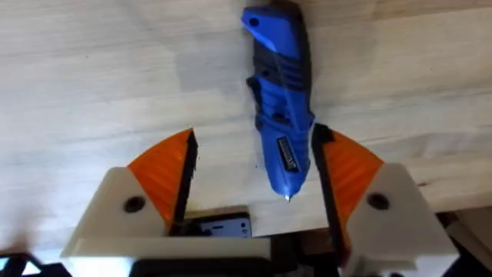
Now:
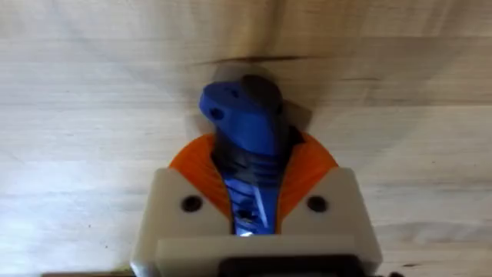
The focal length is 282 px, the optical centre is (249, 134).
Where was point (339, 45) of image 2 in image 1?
out of view
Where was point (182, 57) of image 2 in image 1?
out of view
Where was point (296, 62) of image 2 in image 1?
out of view
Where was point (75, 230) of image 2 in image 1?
hidden
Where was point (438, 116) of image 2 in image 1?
[431, 24]
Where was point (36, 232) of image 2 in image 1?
hidden
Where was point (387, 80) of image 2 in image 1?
out of view
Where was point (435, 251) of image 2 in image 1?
[443, 165]
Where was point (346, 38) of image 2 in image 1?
out of view
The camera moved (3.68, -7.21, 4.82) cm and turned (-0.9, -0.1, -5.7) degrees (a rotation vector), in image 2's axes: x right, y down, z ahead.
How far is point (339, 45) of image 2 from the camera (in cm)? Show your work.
Match in image 1: out of view, so can't triangulate
Depth ≈ 16.2 cm
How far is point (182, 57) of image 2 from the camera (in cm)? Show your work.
Match in image 1: out of view, so can't triangulate
Depth ≈ 16.5 cm
